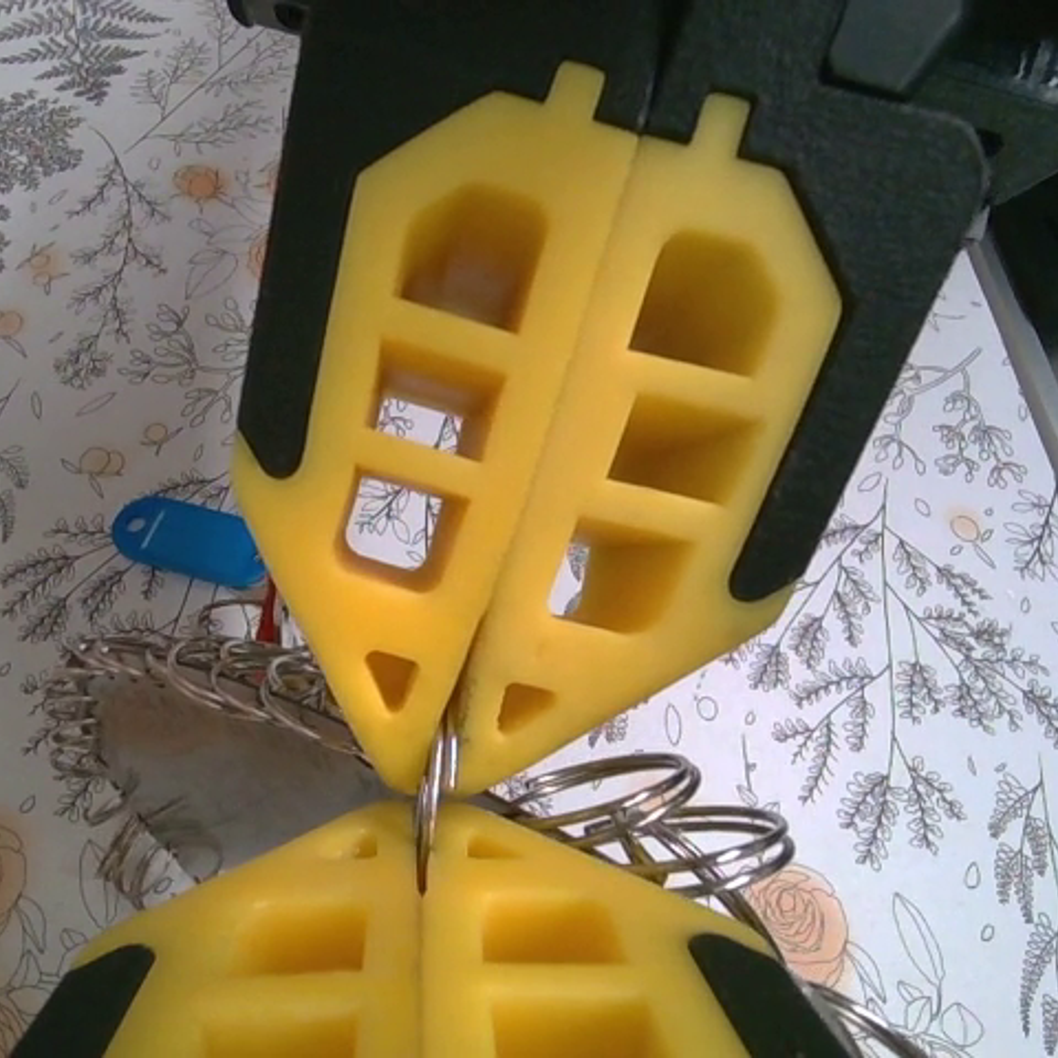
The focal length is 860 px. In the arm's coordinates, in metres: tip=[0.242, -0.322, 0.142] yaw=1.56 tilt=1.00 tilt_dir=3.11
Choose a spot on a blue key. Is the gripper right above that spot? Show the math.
Blue key: at (186, 538)
Going straight down, the gripper lands at: (404, 954)
Error right in the picture ≈ -0.062 m
Error up in the picture ≈ 0.107 m
Picture right, in the arm's axes = (cos(yaw), sin(yaw)) = (cos(1.56), sin(1.56)) = (0.011, 1.000)
Picture up, in the arm's axes = (-sin(yaw), cos(yaw)) = (-1.000, 0.011)
Move = error right * picture right + error up * picture up = -0.062 * (0.011, 1.000) + 0.107 * (-1.000, 0.011) = (-0.108, -0.061) m
Target = tip + move = (0.242, -0.322) + (-0.108, -0.061) = (0.134, -0.383) m
Distance to move = sqrt((-0.108)^2 + (-0.061)^2) = 0.124 m
Lined up (within 0.02 m)? 0.124 >= 0.02, so no
